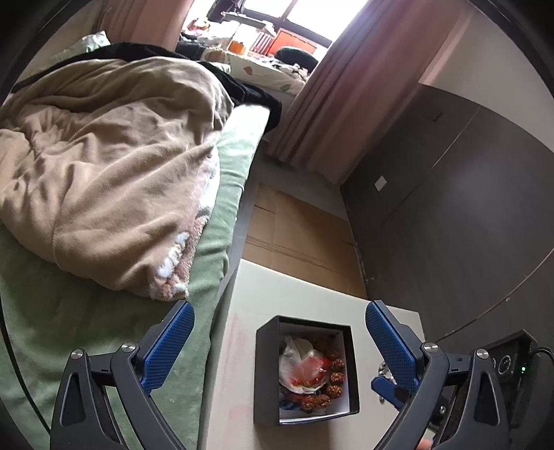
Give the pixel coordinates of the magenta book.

This photo doesn't show any magenta book.

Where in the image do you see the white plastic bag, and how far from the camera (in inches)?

x=294, y=363, 8.1 inches

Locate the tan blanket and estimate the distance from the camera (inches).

x=103, y=166, 7.8 inches

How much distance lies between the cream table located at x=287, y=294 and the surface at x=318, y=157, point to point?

Close to 54.8 inches.

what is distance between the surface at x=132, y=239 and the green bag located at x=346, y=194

This photo doesn't show any green bag.

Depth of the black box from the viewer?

7.3 inches.

